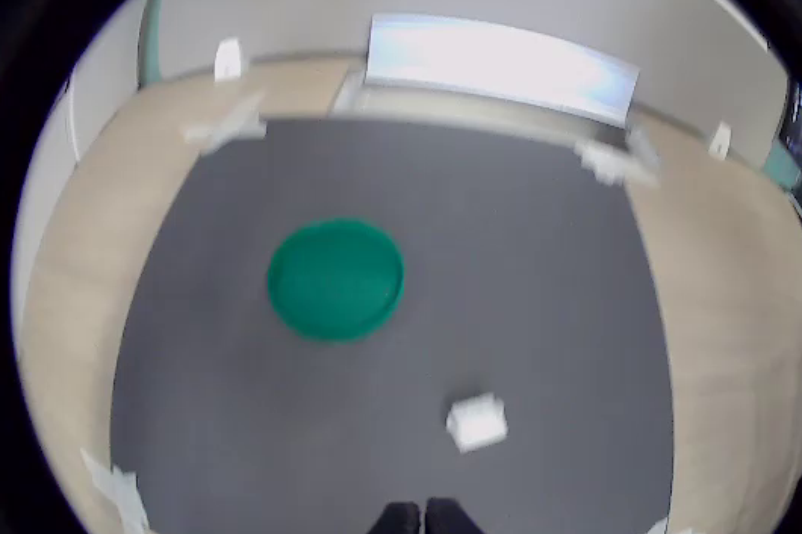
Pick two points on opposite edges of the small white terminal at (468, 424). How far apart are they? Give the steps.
Real size ≈ 3.0 cm
Edge pixels: (448, 431), (504, 414)
Size in pixels = √((504 - 448)² + (431 - 414)²) = 59 px
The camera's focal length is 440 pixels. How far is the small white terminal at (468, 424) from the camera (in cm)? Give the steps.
Depth = focal length × real size / size in pixels = 440 × 3.0 / 59 = 22.4 cm
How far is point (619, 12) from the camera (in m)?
0.33
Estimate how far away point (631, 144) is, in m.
0.42
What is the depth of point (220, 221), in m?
0.28
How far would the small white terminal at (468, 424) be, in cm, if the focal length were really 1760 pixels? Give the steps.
Depth = focal length × real size / size in pixels = 1760 × 3.0 / 59 = 89.5 cm
